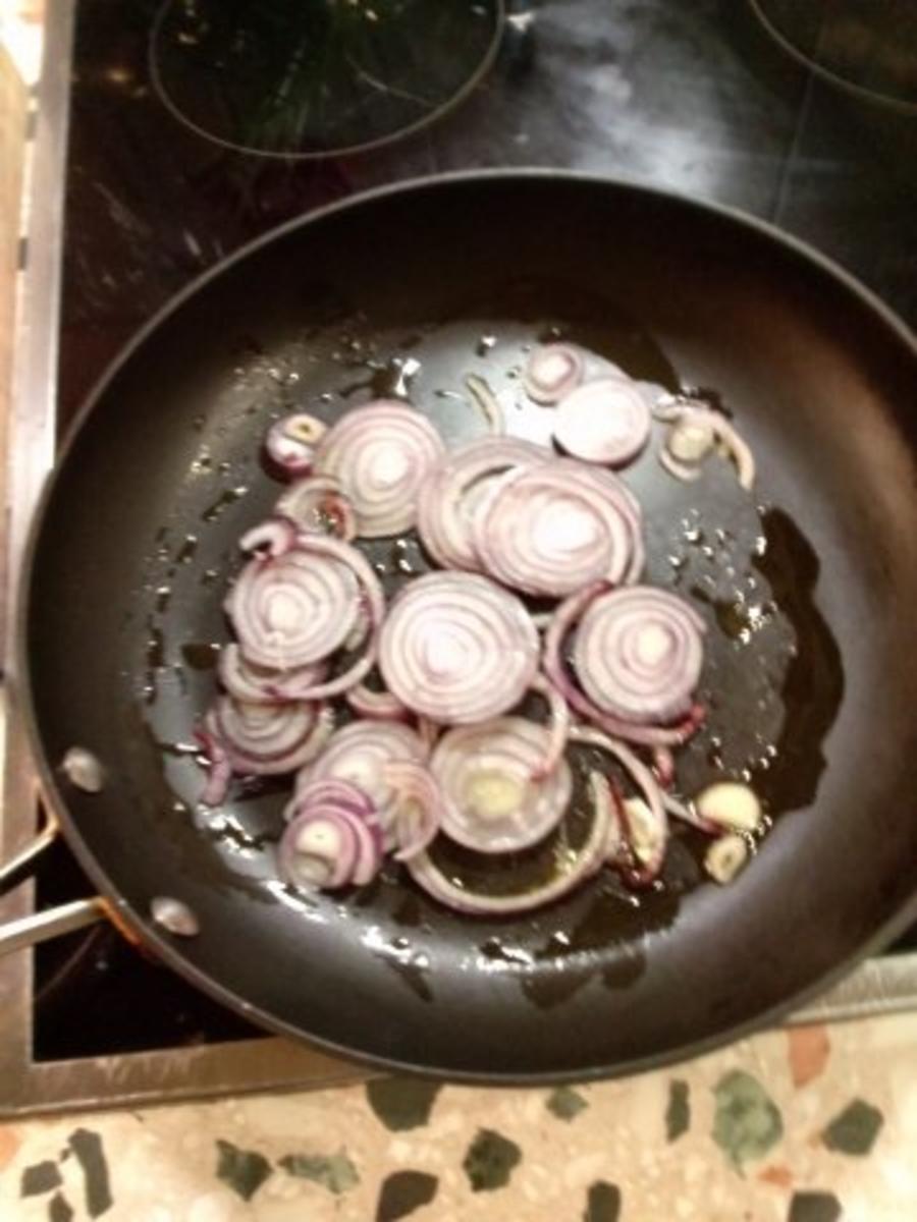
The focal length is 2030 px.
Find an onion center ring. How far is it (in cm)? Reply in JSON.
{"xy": [457, 648], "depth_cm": 65.6}
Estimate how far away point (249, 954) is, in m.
0.618
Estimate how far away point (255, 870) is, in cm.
63.8
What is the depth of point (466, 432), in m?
0.710
